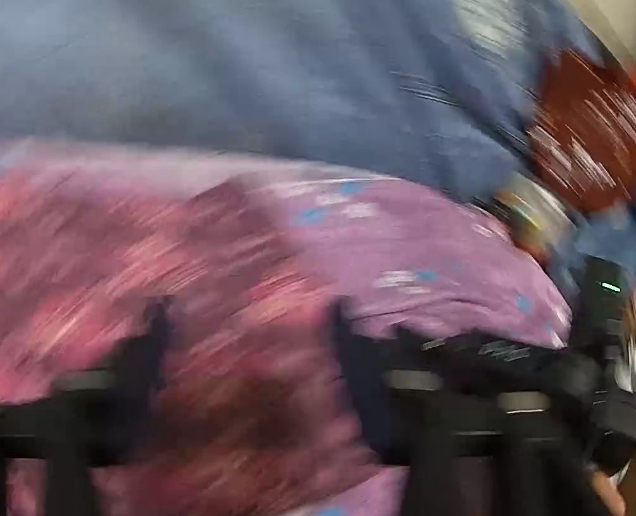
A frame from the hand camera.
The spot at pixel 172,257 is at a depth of 0.296 m.
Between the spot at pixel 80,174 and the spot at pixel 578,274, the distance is 0.651 m.
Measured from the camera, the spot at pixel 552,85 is 0.507 m away.
